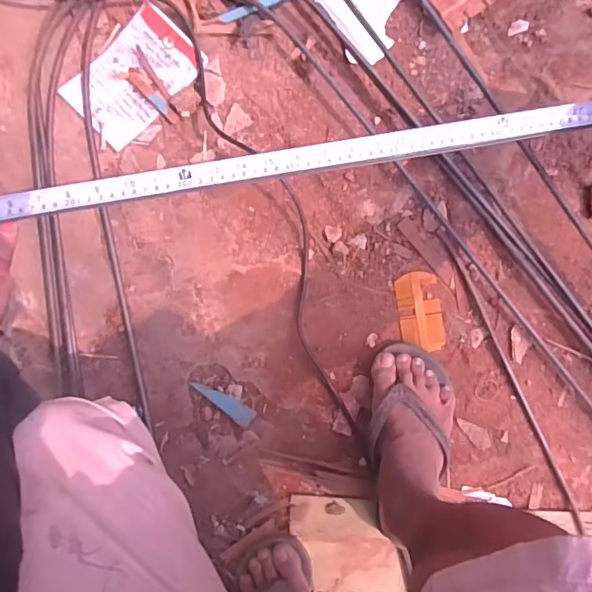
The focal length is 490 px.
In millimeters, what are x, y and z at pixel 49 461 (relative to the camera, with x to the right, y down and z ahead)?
(-193, 130, 394)

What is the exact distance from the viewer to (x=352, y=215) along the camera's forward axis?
62.7 cm

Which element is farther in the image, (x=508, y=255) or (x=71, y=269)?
(x=71, y=269)

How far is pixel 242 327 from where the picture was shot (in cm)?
64.8

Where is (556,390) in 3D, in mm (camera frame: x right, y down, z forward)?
(333, 121, 594)

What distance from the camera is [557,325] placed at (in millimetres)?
593

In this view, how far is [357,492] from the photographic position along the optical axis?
62.8 cm

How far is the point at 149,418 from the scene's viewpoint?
65.8 centimetres

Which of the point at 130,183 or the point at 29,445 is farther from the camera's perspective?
the point at 130,183

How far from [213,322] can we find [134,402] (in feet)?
0.502

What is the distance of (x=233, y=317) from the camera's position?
2.126ft

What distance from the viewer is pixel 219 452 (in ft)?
2.172

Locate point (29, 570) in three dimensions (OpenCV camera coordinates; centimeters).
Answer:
(-18.6, 19.3, 35.1)

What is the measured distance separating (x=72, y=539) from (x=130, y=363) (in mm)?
309

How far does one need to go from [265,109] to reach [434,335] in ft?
1.210

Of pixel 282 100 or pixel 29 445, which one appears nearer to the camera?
pixel 29 445

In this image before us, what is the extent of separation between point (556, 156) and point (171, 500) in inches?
22.79

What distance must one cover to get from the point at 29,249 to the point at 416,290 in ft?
1.674

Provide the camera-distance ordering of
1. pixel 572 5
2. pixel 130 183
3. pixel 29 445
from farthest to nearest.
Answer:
pixel 572 5, pixel 130 183, pixel 29 445

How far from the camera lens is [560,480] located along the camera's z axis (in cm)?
58.7

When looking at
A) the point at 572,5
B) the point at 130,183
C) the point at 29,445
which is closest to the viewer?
the point at 29,445

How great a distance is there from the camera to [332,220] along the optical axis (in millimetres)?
633

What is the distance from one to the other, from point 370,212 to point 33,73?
0.467 m
